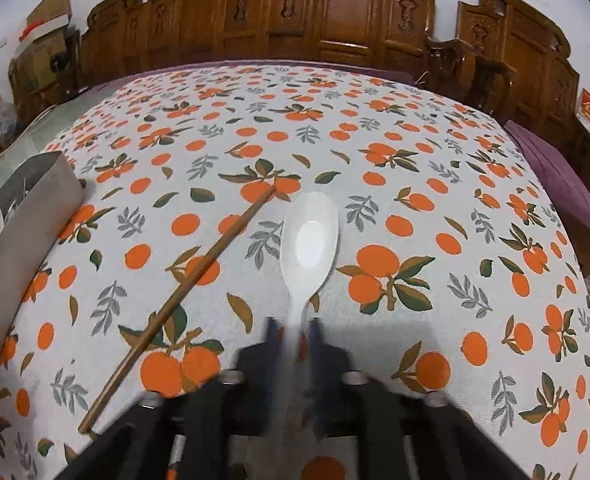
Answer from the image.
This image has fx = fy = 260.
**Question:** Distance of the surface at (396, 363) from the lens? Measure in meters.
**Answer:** 0.116

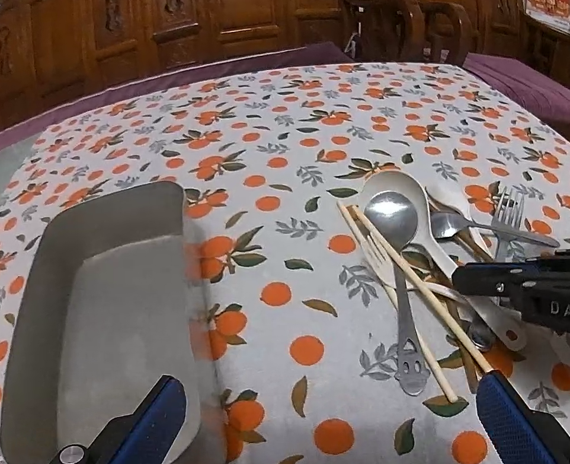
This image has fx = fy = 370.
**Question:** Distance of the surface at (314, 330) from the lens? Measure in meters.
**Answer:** 0.224

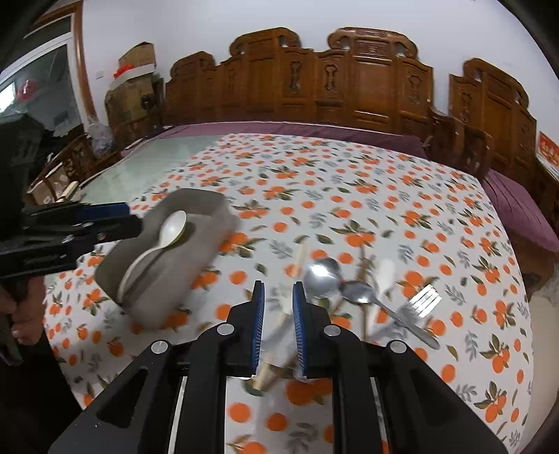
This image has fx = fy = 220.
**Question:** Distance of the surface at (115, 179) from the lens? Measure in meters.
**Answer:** 0.596

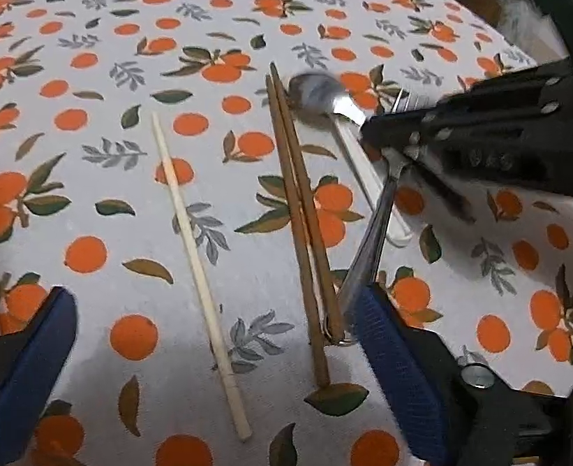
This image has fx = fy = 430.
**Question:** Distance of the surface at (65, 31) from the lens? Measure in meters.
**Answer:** 0.297

